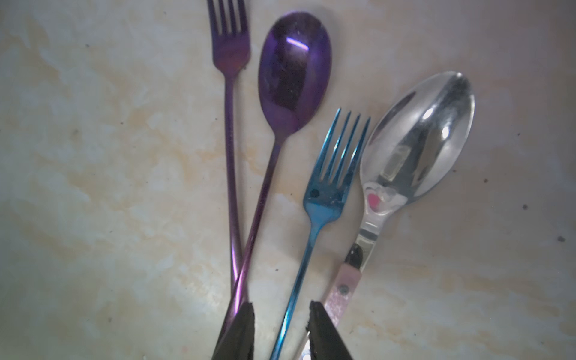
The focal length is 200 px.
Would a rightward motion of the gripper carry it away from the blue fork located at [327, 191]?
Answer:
No.
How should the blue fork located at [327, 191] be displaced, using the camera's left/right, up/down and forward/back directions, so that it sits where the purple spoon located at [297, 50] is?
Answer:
1.8 centimeters to the left, 7.0 centimeters up, 0.9 centimeters back.
